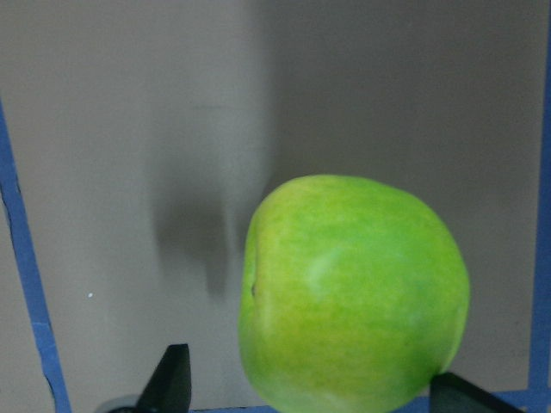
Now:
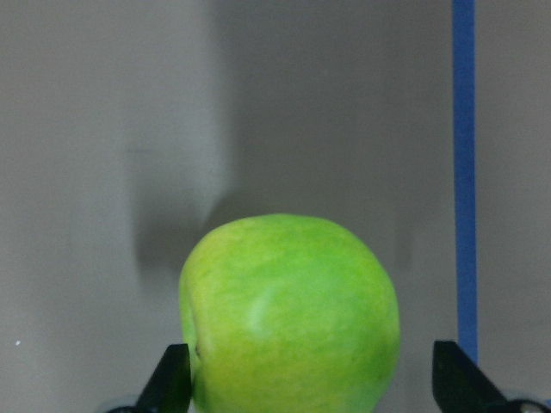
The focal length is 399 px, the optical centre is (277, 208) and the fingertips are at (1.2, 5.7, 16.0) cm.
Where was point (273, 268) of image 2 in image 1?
[344, 231]
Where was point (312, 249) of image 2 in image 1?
[390, 222]
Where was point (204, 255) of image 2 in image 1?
[278, 202]
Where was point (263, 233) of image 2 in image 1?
[342, 193]
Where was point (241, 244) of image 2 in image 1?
[317, 199]
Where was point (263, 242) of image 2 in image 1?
[340, 202]
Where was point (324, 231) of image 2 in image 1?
[406, 206]
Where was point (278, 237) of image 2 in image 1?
[357, 201]
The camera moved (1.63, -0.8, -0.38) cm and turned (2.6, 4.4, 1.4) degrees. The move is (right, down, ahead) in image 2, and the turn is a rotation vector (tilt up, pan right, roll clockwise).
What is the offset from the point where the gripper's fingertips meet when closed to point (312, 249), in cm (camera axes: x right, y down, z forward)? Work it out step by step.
In image 1: (390, 222)
Lens distortion: small
With the camera's turn undone = (390, 222) rotated by (-2.6, -4.4, -1.4) degrees = (358, 237)
Parallax in x = 358 − 312 = 46 px
Pixels from centre = 358 − 277 = 81 px
Depth = (focal length × move right − pixels from centre × move ahead) ÷ parallax = (399 × 1.63 − 81 × (-0.38)) ÷ 46 = (650.37 − (-30.78)) ÷ 46 = 681.15 ÷ 46 = 14.8 cm
Right of the camera = (x − centre x) × depth ÷ focal length = (312 − 277) × 14.8 ÷ 399 = 1.3 cm
Down from the camera = (y − centre y) × depth ÷ focal length = (249 − 208) × 14.8 ÷ 399 = 1.5 cm
From the fingertips = (right, down, depth) − fingertips = (1.3, 1.5, 14.8) − (1.2, 5.7, 16.0) = (0.1, -4.2, -1.2) cm
Between the fingers? no
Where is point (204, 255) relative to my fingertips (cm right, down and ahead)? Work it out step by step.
In image 1: (278, 202)
Lens distortion: small
With the camera's turn undone = (278, 202) rotated by (-2.6, -4.4, -1.4) degrees = (247, 220)
Parallax in x = 247 − 204 = 43 px
Pixels from centre = 247 − 277 = -30 px
Depth = (focal length × move right − pixels from centre × move ahead) ÷ parallax = (399 × 1.63 − (-30) × (-0.38)) ÷ 43 = (650.37 − 11.4) ÷ 43 = 638.97 ÷ 43 = 14.9 cm
Right of the camera = (x − centre x) × depth ÷ focal length = (204 − 277) × 14.9 ÷ 399 = -2.7 cm
Down from the camera = (y − centre y) × depth ÷ focal length = (255 − 208) × 14.9 ÷ 399 = 1.8 cm
From the fingertips = (right, down, depth) − fingertips = (-2.7, 1.8, 14.9) − (1.2, 5.7, 16.0) = (-3.9, -3.9, -1.1) cm
Between the fingers? no
